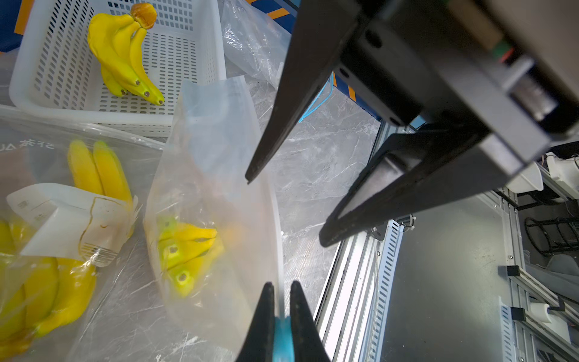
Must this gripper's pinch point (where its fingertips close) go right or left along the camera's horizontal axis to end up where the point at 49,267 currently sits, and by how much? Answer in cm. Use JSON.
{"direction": "left", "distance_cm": 28.1}

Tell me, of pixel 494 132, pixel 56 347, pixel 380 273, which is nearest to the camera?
pixel 494 132

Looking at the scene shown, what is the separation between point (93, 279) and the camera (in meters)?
0.269

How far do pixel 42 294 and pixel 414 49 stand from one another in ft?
1.280

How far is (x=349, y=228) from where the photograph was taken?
0.331 ft

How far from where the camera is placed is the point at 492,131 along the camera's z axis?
6.6cm

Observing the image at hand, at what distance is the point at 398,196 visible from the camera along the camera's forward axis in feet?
0.280

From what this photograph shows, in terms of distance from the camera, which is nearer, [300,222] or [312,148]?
[300,222]

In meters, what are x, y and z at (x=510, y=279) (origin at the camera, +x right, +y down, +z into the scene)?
(0.664, 0.281, 0.593)

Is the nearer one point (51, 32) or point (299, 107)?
point (299, 107)

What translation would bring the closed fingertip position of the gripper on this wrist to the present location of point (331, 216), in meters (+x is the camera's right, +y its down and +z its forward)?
(0.028, -0.029, 0.024)

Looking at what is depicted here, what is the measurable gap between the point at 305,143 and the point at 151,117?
0.330 meters

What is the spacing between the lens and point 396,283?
458 millimetres

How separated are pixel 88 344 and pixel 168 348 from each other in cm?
9.7

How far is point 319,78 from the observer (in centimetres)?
7.8

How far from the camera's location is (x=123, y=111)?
1.279 feet

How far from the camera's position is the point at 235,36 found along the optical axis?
1.444ft

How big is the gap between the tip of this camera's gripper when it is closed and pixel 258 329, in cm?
3.0

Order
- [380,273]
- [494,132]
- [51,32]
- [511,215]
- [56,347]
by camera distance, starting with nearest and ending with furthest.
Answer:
[494,132]
[56,347]
[51,32]
[380,273]
[511,215]

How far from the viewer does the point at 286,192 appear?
1.465 feet

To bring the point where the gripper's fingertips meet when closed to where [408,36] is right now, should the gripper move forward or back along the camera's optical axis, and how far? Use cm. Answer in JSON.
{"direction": "back", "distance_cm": 3.1}

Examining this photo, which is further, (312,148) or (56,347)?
(312,148)

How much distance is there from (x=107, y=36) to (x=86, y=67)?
8.3 cm

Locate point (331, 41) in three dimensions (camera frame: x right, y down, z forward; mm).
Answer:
(16, -43, 69)

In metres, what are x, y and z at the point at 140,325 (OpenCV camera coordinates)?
(-0.205, 0.198, 0.290)

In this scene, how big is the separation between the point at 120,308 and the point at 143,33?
18.01 inches

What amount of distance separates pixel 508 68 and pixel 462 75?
1.4 cm
